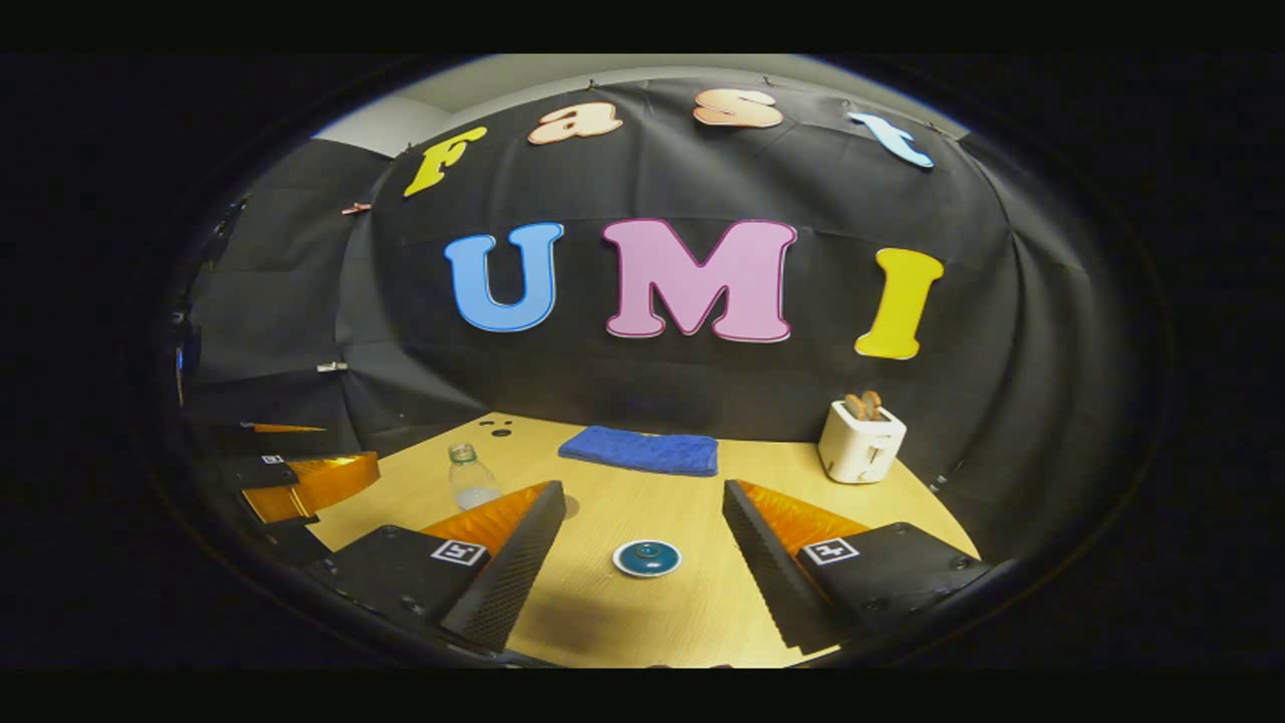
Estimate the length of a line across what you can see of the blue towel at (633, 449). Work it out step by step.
Physical size ≈ 34.0 cm
Edge pixels: (565, 443), (716, 457)
Apparent size = √((716 - 565)² + (457 - 443)²) = 152 px
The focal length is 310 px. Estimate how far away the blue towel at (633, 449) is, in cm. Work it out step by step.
Distance = focal length × physical size / apparent size = 310 × 34.0 / 152 = 69.3 cm
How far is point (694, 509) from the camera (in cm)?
49.9
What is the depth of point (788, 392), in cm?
60.3
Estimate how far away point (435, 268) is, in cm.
55.3
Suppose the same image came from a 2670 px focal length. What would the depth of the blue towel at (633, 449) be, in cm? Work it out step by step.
Distance = focal length × physical size / apparent size = 2670 × 34.0 / 152 = 597.2 cm
